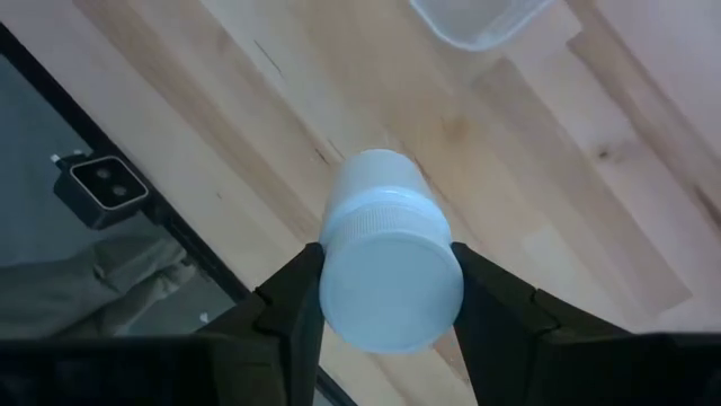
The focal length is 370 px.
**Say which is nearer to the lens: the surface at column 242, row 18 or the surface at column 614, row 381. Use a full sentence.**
Of the surface at column 242, row 18 and the surface at column 614, row 381, the shallower in depth is the surface at column 614, row 381.

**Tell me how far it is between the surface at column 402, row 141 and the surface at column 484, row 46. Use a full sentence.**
The estimated distance from the surface at column 484, row 46 to the surface at column 402, row 141 is 79 millimetres.

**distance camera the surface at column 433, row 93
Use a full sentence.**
The surface at column 433, row 93 appears at a camera distance of 246 millimetres.

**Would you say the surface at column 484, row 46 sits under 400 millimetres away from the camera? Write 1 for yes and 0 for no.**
1

